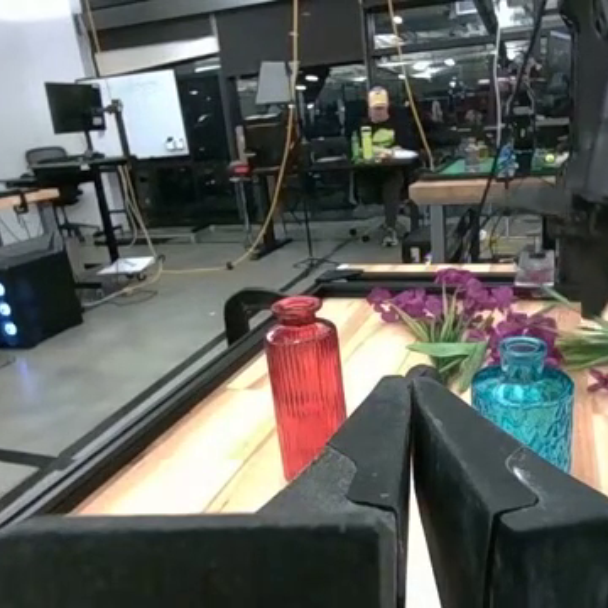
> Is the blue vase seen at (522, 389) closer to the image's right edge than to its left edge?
yes
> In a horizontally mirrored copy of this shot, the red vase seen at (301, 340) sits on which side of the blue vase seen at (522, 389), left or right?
right
